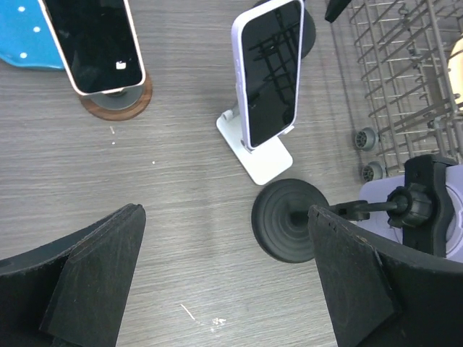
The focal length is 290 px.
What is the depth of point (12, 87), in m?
0.348
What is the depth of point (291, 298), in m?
0.365
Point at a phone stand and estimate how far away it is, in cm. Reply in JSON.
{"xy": [124, 105], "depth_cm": 36.3}
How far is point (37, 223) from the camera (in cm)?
32.2
